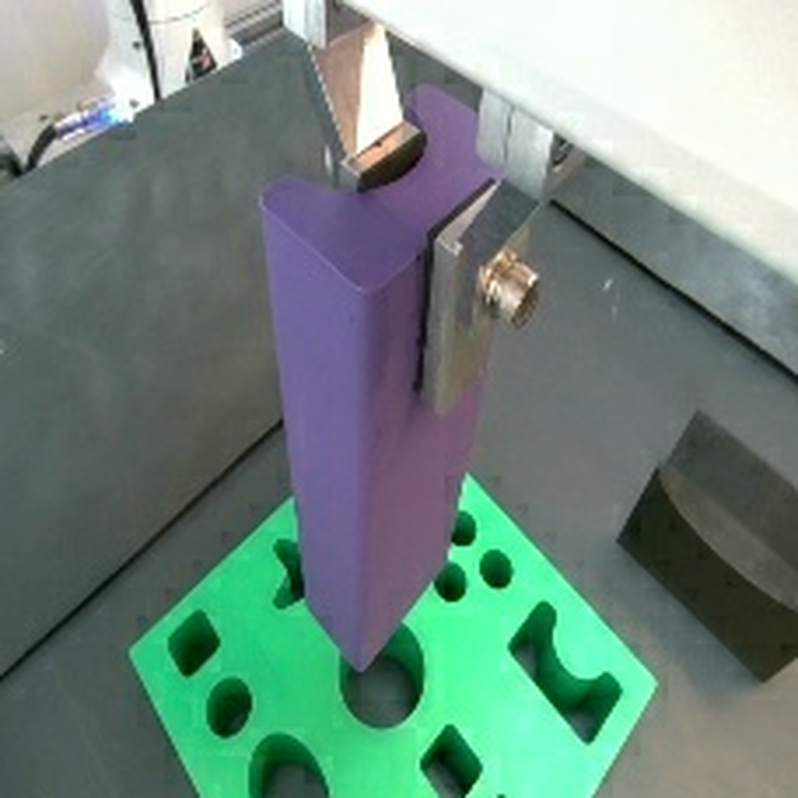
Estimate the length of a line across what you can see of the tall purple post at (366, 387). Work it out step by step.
Actual size ≈ 14.8 cm
Edge pixels: (349, 655), (379, 191)
Size in pixels = √((379 − 349)² + (655 − 191)²) = 465 px
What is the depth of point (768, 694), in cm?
37.5
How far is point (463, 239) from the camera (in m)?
0.116
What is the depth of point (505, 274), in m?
0.118
